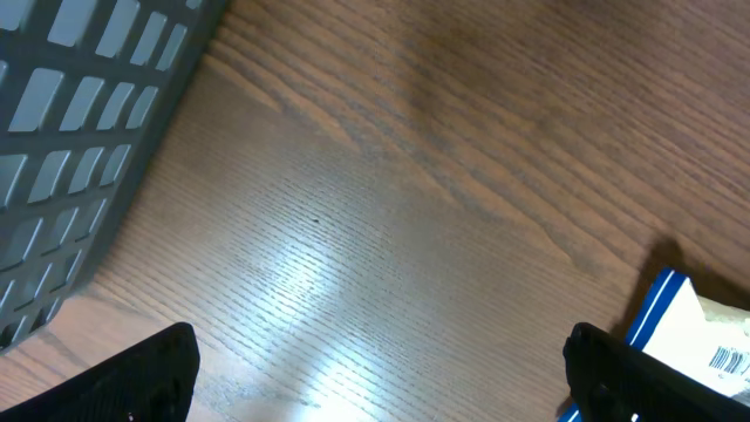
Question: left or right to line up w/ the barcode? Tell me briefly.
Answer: Going by the photo, right.

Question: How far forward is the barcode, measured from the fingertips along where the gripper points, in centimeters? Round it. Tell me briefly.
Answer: 11 centimeters ahead.

